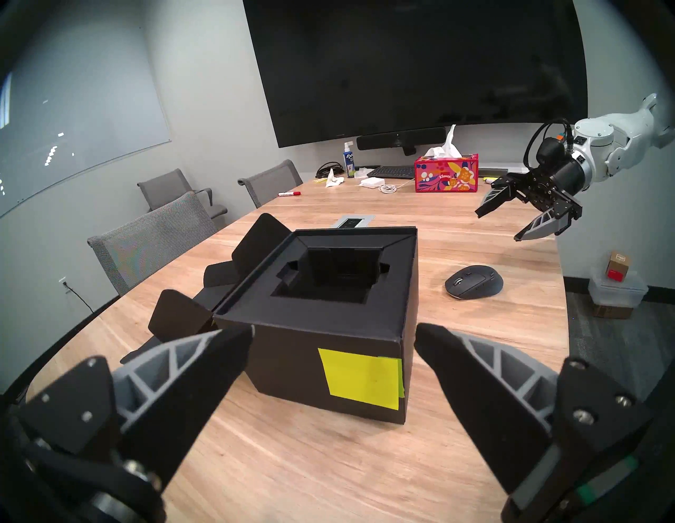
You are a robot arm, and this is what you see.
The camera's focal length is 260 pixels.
Operator: If I'm looking through this camera, how far away is the yellow-green sticky note near (x=363, y=382)?
Robot: 24.9 cm
Operator: Which is nearer to the camera, would you say: the spot at pixel (x=158, y=237) or the spot at pixel (x=396, y=410)?
Robot: the spot at pixel (x=396, y=410)
Operator: How far back from the lens is the spot at pixel (x=123, y=190)?
Robot: 198.5 cm
Operator: What's the z-distance of the spot at pixel (x=403, y=194) from the camera?
Robot: 99.8 cm
Operator: What distance separates the spot at pixel (x=292, y=510) from the camera?
Robot: 22.1 cm
